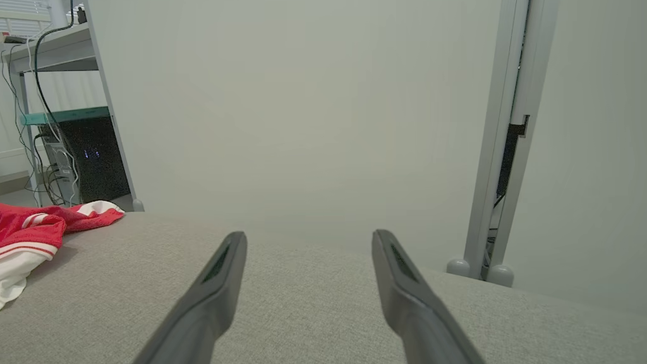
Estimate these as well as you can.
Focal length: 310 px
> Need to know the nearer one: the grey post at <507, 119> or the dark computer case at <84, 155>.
grey post
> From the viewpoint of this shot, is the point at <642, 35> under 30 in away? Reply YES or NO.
YES
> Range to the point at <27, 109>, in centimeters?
144.9
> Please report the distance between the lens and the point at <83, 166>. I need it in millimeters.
1612
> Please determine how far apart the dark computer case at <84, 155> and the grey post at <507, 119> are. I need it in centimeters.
194.1
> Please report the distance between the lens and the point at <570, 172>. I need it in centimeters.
48.4
